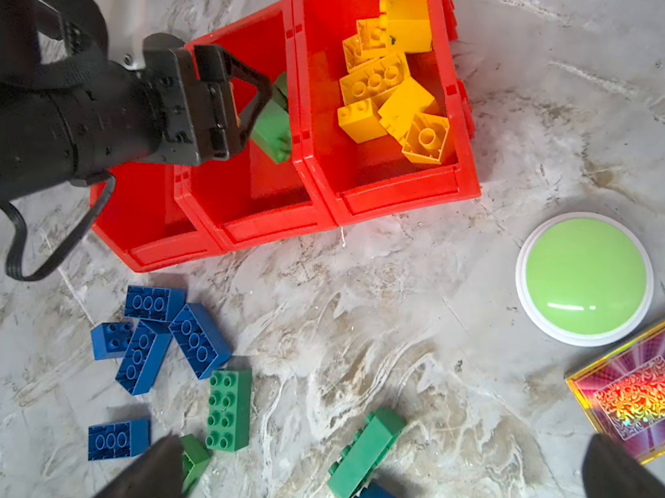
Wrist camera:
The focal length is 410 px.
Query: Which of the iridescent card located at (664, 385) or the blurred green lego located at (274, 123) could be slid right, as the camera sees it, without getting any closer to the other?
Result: the iridescent card
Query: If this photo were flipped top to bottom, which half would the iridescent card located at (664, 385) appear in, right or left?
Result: right
